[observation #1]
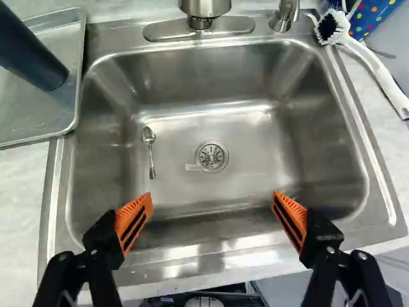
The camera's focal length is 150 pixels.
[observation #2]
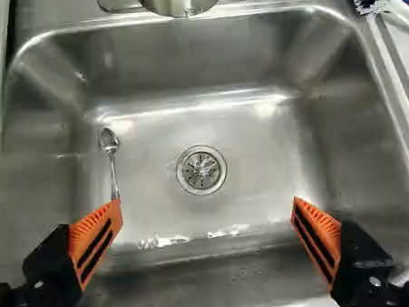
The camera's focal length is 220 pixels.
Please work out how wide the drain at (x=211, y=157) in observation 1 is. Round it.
11 centimeters
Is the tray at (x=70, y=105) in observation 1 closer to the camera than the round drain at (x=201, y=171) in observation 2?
yes
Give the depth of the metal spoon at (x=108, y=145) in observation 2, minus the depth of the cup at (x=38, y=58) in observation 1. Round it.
23 centimeters
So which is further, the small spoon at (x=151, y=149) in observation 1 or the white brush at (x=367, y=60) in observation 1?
the small spoon
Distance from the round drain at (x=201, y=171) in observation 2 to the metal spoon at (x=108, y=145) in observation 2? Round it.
22 centimeters
